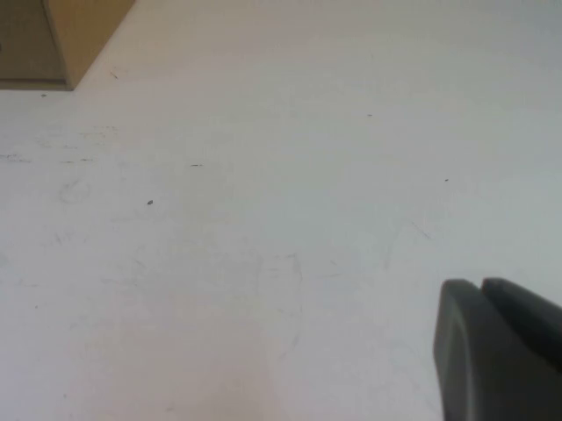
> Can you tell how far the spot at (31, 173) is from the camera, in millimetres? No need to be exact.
Approx. 363 mm.
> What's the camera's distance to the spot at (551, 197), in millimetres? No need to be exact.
Approx. 327 mm.
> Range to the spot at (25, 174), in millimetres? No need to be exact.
Approx. 362 mm.
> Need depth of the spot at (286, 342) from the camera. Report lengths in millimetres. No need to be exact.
Approx. 255 mm.
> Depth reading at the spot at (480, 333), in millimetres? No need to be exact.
Approx. 88 mm.
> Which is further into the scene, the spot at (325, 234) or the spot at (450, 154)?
The spot at (450, 154).
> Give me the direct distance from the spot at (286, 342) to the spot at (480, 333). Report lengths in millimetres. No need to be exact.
Approx. 173 mm.
